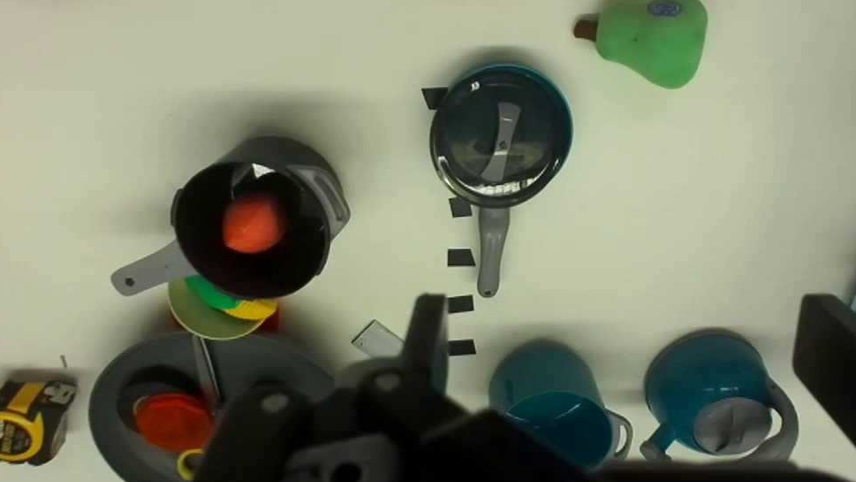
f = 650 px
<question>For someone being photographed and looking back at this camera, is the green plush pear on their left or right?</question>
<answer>left</answer>
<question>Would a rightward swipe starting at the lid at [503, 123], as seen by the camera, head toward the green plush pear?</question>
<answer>yes</answer>
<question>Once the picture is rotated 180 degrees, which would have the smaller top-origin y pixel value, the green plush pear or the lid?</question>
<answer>the lid</answer>
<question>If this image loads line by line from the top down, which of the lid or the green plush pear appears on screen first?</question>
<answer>the green plush pear</answer>
